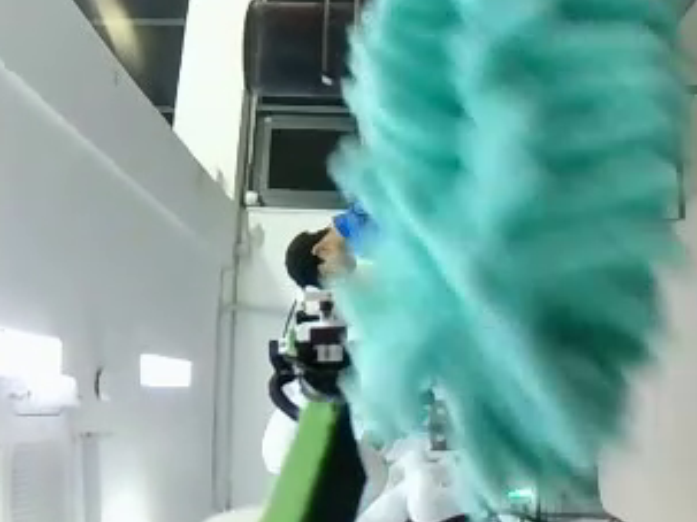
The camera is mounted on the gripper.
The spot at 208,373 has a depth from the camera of 515.3 centimeters.
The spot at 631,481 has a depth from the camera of 98.6 centimeters.
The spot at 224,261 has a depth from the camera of 548.0 centimeters.
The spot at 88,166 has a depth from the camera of 332.2 centimeters.
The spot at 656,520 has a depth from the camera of 88.6 centimeters.
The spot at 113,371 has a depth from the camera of 371.1 centimeters.
